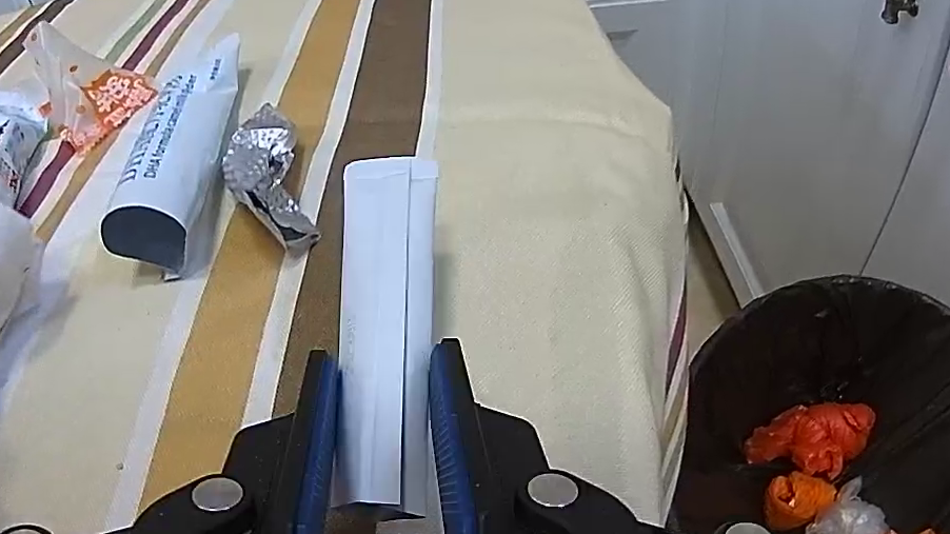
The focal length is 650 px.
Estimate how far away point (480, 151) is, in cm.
22.0
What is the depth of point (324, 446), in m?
0.096
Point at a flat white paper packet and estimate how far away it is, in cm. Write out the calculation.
Pixel: (386, 324)
Edge pixels: (339, 336), (434, 337)
Size in pixels = √((434 - 339)² + (337 - 336)²) = 95 px
True size ≈ 1.9 cm
Depth = focal length · true size / size in pixels = 650 · 1.9 / 95 = 13.0 cm
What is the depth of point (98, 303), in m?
0.199
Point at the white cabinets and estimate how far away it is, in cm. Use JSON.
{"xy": [847, 30], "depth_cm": 41.4}
